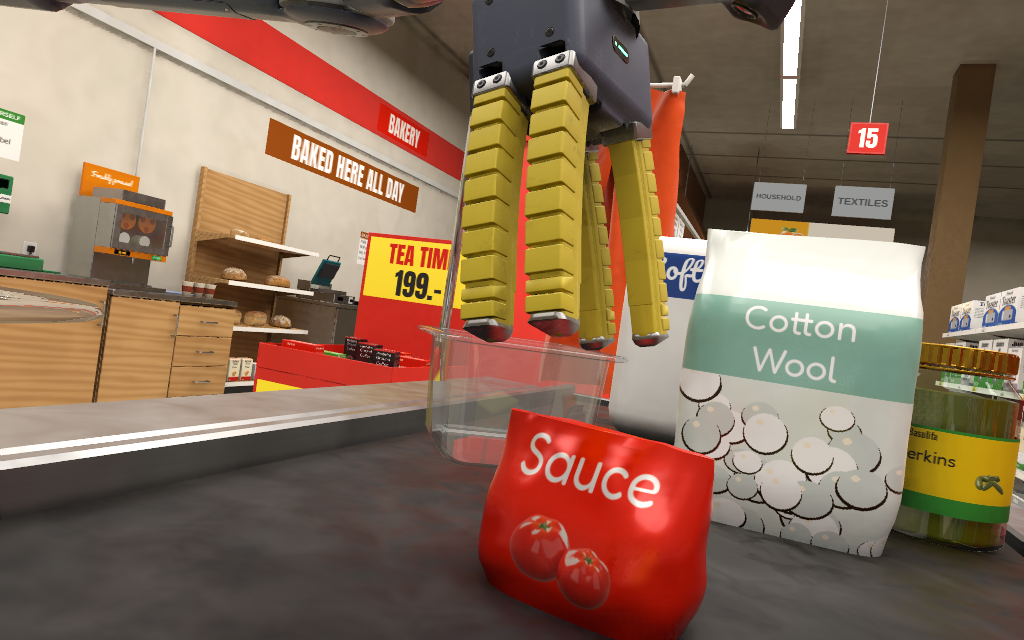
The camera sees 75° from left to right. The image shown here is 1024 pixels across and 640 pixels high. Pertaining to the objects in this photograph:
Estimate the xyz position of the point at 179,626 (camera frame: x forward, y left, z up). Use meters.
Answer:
(0.223, 0.112, -0.103)

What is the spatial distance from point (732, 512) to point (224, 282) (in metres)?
5.188

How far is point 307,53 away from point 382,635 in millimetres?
6677

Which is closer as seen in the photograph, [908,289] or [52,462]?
[52,462]

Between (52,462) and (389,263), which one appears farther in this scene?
(389,263)

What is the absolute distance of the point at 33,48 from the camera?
400.0cm

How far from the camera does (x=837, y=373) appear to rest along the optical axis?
431mm

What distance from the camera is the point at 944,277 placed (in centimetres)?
652.7

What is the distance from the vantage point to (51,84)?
4.121 m

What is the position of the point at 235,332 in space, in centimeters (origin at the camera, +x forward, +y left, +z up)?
(574.5, 239.2, -10.8)

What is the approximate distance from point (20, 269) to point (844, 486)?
14.249 ft

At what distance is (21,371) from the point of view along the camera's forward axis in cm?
358.9

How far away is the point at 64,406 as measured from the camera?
0.472 metres

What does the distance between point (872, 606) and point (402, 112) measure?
7884mm

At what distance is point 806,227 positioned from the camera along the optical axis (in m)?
12.086

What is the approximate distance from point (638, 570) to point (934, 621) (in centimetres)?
18.3

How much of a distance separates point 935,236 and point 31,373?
7514 mm

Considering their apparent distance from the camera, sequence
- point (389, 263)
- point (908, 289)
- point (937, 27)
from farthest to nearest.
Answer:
point (937, 27)
point (389, 263)
point (908, 289)

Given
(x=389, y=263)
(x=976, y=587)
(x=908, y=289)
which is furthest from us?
(x=389, y=263)

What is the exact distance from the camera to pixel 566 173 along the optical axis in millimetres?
254

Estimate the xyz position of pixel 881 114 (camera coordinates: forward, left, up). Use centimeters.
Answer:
(815.5, -453.8, 252.4)

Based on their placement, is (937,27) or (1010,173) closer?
(937,27)

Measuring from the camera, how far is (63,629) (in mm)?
211
